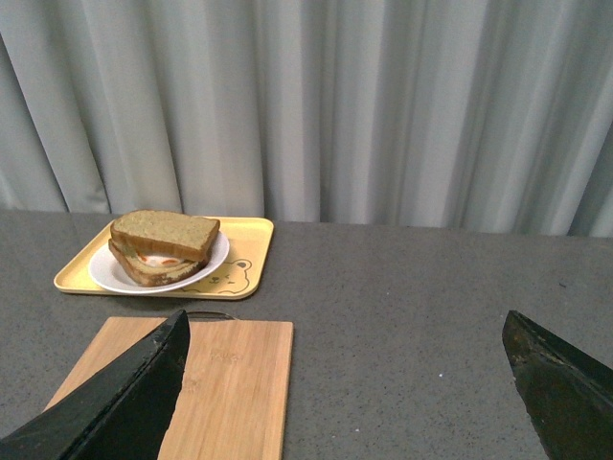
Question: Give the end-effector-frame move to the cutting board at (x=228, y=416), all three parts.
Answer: Left 8.3 cm; down 26.3 cm; forward 15.1 cm

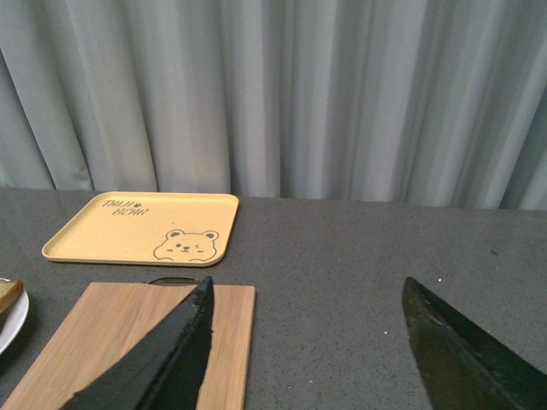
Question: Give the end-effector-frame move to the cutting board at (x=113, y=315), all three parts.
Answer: Left 21.3 cm; down 26.3 cm; forward 22.7 cm

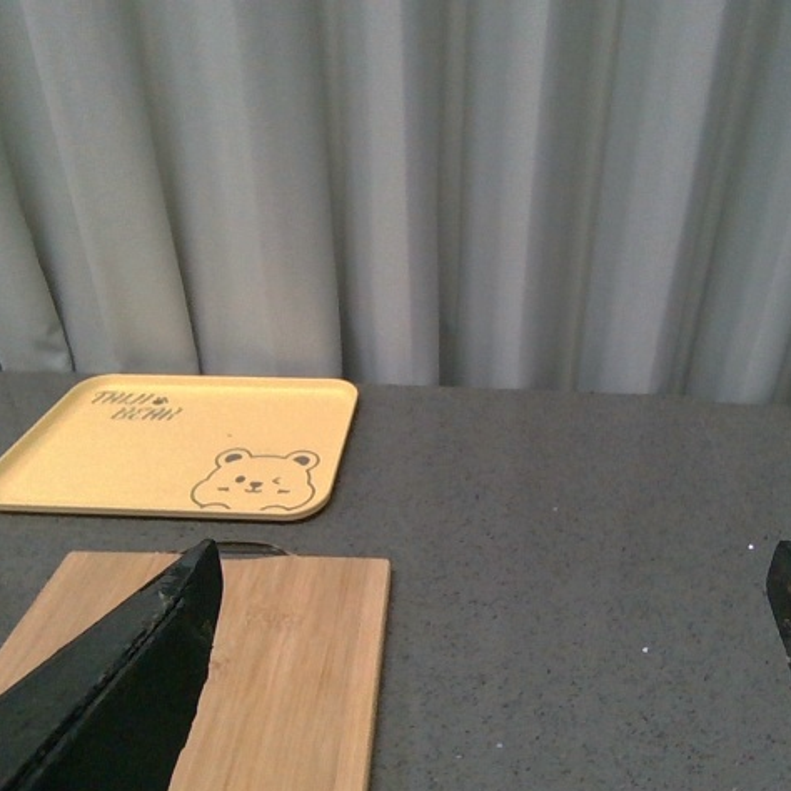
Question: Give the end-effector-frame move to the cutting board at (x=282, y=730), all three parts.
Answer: Left 8.7 cm; down 26.3 cm; forward 14.8 cm

